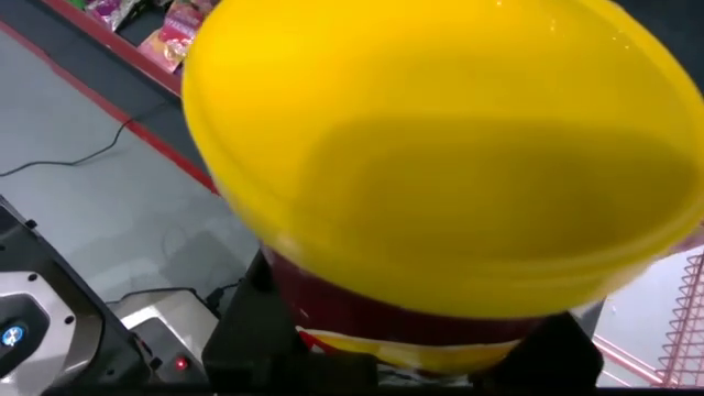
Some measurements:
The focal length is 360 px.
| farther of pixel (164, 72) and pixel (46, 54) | pixel (46, 54) |
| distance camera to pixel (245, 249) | 115.4 centimeters |
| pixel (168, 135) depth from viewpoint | 116.2 centimeters |
